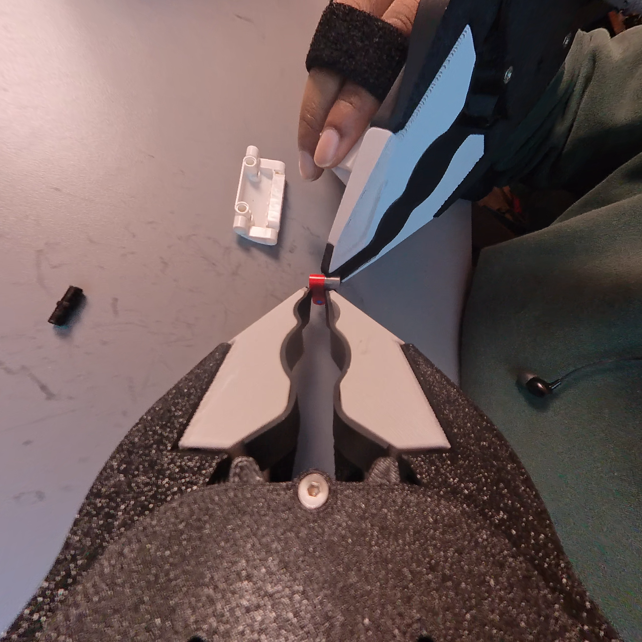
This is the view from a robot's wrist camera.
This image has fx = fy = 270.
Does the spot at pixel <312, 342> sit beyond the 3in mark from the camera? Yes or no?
Yes.

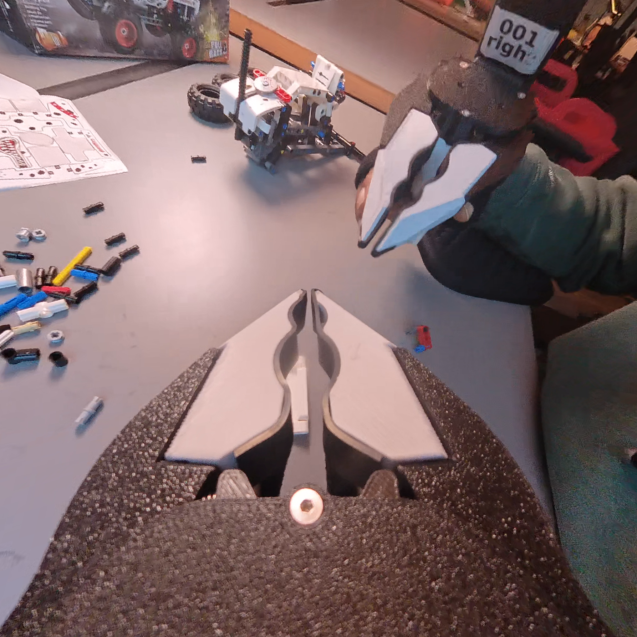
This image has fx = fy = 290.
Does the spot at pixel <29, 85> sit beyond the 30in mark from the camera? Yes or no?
No.

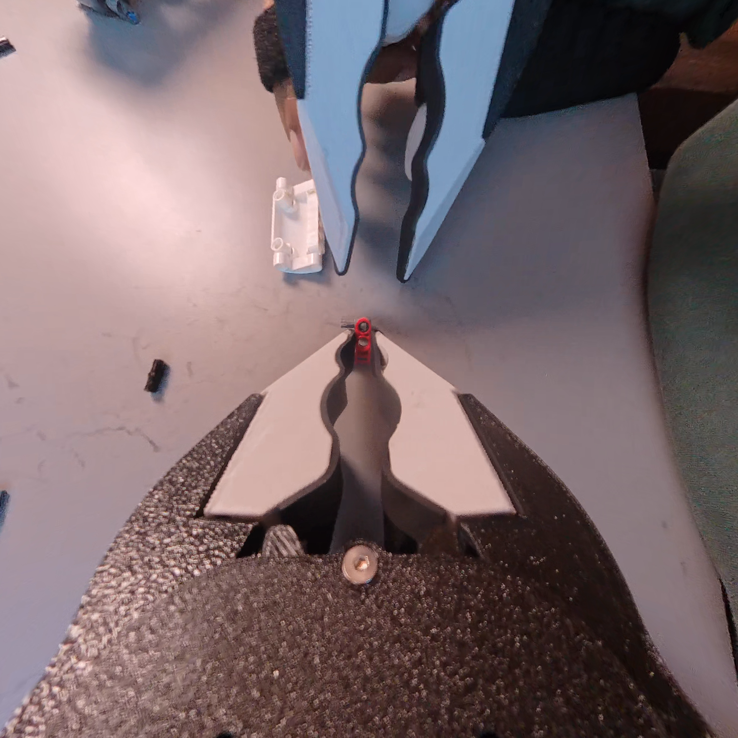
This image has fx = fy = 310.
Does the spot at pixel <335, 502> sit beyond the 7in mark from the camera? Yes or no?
No.

